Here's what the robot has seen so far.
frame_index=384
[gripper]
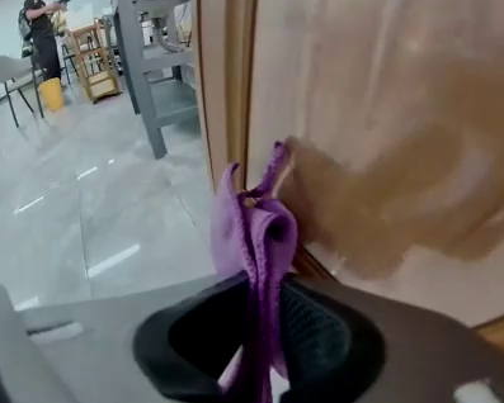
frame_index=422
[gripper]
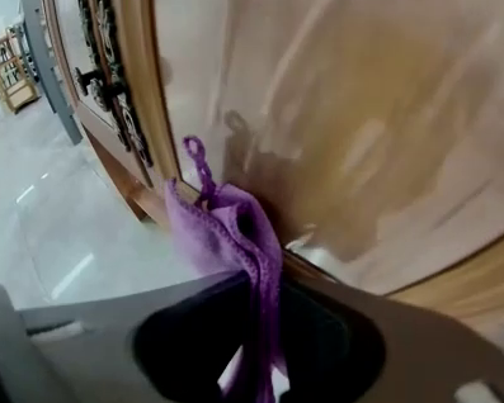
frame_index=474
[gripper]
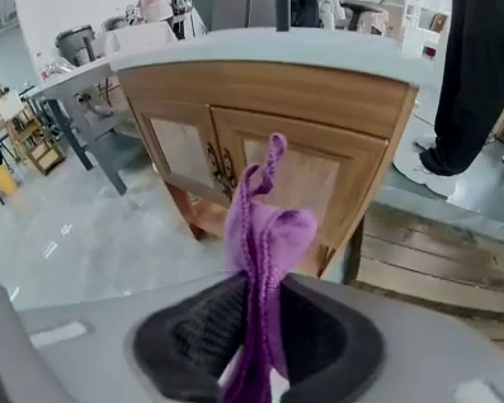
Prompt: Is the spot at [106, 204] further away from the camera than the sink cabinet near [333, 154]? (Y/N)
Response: Y

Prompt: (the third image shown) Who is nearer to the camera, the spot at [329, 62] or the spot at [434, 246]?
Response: the spot at [329, 62]

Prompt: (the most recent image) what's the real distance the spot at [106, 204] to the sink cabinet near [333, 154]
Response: 143.1 centimeters

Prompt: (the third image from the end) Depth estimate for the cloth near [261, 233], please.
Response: 10.8 centimeters

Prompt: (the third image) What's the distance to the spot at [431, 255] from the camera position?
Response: 59.2 centimeters

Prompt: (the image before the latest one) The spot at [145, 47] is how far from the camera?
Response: 7.4 centimeters

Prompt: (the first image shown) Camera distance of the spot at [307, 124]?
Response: 9.0 centimeters

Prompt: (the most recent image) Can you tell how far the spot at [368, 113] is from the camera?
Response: 20.2 centimeters

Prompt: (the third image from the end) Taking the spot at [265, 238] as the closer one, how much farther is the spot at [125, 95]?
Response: 138.7 centimeters

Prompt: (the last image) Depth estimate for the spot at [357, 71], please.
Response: 17.4 centimeters

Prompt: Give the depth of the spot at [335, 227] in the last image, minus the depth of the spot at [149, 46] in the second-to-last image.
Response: 31.9 centimeters

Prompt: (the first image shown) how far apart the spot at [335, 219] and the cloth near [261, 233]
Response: 4.4 centimeters

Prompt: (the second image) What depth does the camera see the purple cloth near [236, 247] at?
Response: 10.6 centimeters

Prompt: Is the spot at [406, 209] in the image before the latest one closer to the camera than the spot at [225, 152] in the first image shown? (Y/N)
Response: Y

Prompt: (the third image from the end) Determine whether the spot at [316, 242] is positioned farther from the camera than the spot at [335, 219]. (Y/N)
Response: Y

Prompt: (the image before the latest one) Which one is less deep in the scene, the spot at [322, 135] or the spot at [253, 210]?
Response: the spot at [322, 135]

